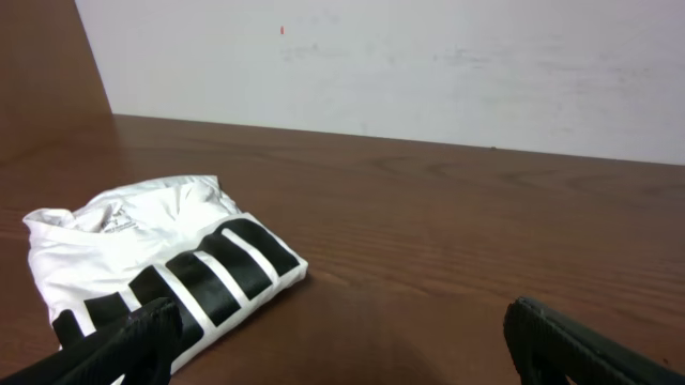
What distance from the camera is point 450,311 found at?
11.99 inches

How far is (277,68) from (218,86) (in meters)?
0.12

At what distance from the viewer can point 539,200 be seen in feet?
1.52

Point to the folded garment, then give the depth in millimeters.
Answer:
[203,273], 262 millimeters

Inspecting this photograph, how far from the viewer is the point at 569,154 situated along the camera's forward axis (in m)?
0.58

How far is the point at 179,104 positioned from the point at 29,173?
255 mm

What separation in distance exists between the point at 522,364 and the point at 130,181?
513mm

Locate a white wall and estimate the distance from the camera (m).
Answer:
[429,64], 0.546 m

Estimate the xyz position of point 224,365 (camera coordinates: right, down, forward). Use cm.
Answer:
(-9.0, 12.8, 25.7)

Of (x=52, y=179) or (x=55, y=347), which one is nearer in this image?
(x=55, y=347)

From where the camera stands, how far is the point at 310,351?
0.881 ft

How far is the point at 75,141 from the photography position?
567mm

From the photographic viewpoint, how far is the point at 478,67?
53.7 centimetres

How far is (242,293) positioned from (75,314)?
113mm

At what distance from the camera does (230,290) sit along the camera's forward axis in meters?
0.26

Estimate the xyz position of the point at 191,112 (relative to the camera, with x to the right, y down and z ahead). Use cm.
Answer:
(-29.1, -15.2, 65.3)

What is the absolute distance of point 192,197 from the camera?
36.0 cm

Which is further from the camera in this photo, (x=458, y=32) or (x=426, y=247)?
(x=458, y=32)

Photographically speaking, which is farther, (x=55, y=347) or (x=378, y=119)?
(x=378, y=119)
